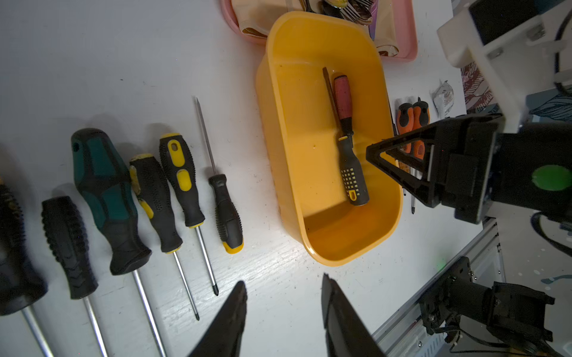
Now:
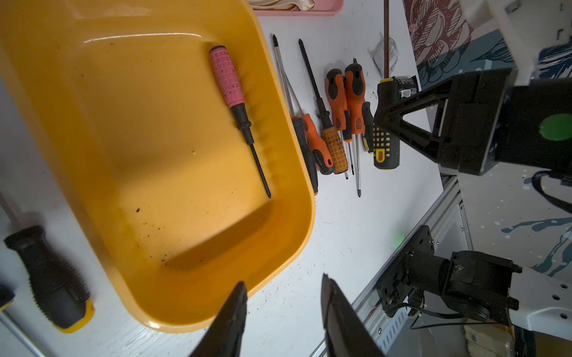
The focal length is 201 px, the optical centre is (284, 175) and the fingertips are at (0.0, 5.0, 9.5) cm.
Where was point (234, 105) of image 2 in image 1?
[344, 117]
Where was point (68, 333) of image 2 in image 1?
[230, 253]
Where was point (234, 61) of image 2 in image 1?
[350, 87]
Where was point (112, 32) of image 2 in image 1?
[282, 59]
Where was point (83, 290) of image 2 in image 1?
[241, 226]
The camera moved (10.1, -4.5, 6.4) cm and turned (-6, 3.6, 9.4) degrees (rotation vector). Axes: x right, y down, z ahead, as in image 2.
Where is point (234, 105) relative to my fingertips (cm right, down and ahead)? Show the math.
Match in image 1: (344, 117)
Lens distortion: small
With the camera's turn undone = (344, 117) rotated by (6, -3.6, -9.4) degrees = (320, 86)
Disparity in x = 320 - 234 = 86 px
Pixels from centre = 320 - 284 = 36 px
Depth = (focal length × move right - pixels from centre × move ahead) / disparity = (201 × 10.1 - 36 × 6.4) / 86 = (2030.1 - 230.4) / 86 = 1799.7 / 86 = 20.9 cm
Right of the camera ≈ -5.2 cm
Down from the camera ≈ -6.8 cm
Offset = (right, down, depth) - fingertips = (-5.2, -6.8, 20.9) - (0.0, 5.0, 9.5) = (-5.2, -11.8, 11.4) cm
Would the fingertips close on that exact spot? no
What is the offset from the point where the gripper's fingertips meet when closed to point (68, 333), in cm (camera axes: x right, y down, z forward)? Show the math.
Match in image 1: (230, 253)
Lens distortion: small
With the camera's turn undone = (230, 253) rotated by (6, -3.6, -9.4) degrees = (230, 239)
Disparity in x = 230 - 68 = 162 px
Pixels from centre = 230 - 284 = -54 px
Depth = (focal length × move right - pixels from centre × move ahead) / disparity = (201 × 10.1 - (-54) × 6.4) / 162 = (2030.1 - (-345.6)) / 162 = 2375.7 / 162 = 14.7 cm
Right of the camera ≈ -15.9 cm
Down from the camera ≈ 11.0 cm
Offset = (right, down, depth) - fingertips = (-15.9, 11.0, 14.7) - (0.0, 5.0, 9.5) = (-15.9, 6.0, 5.2) cm
Would the fingertips close on that exact spot? no
